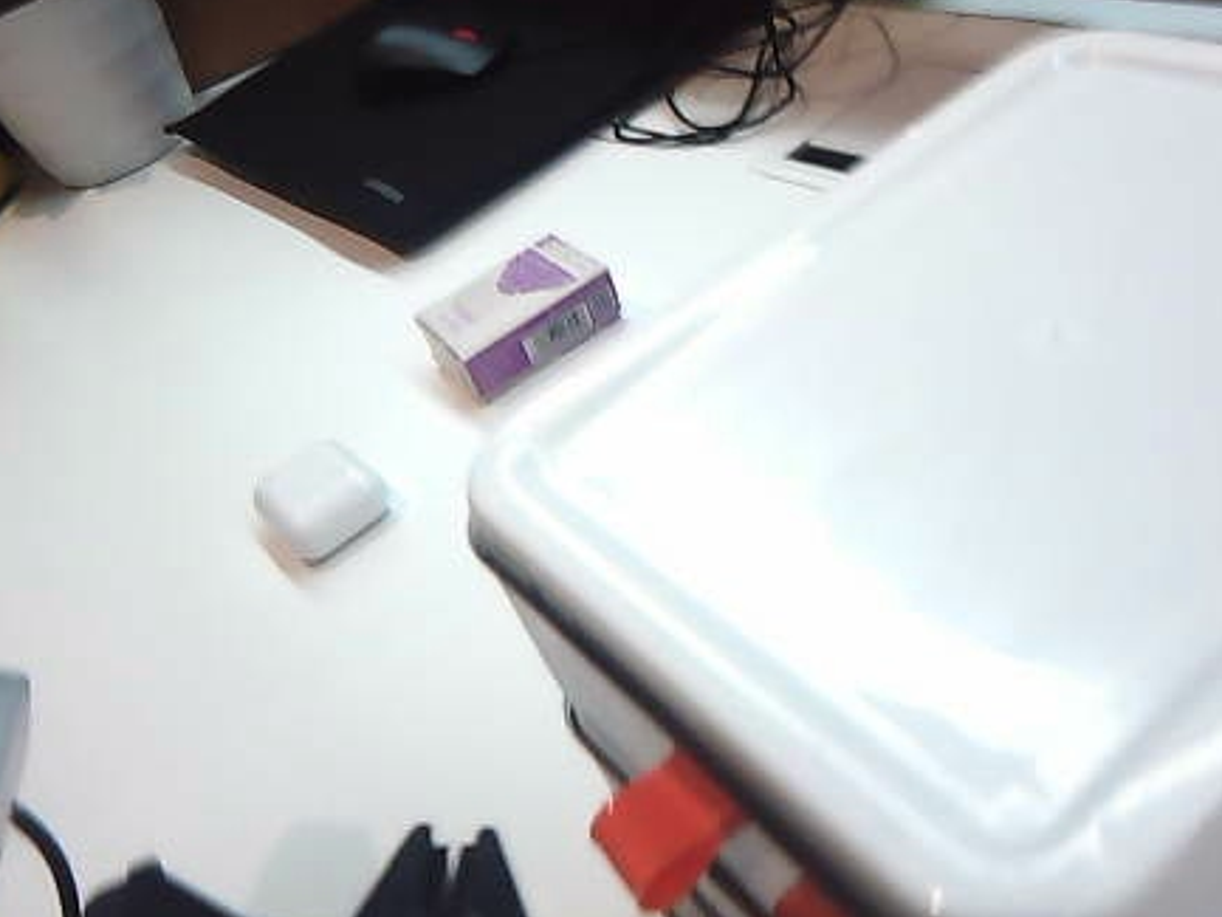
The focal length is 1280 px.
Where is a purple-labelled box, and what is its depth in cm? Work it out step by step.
Location: (520, 320)
Edge pixels: (441, 366), (604, 265)
Size in pixels = √((604 − 441)² + (366 − 265)²) = 192 px
True size ≈ 7.9 cm
Depth = focal length × true size ÷ size in pixels = 1280 × 7.9 ÷ 192 = 52.7 cm
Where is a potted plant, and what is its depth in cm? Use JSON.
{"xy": [52, 21], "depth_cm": 84.8}
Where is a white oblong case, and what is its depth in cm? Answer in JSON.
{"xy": [323, 500], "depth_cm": 48.2}
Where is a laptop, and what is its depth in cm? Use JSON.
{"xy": [481, 80], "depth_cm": 75.7}
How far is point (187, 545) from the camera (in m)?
0.524
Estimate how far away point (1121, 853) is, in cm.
13.4
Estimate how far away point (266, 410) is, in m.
0.587
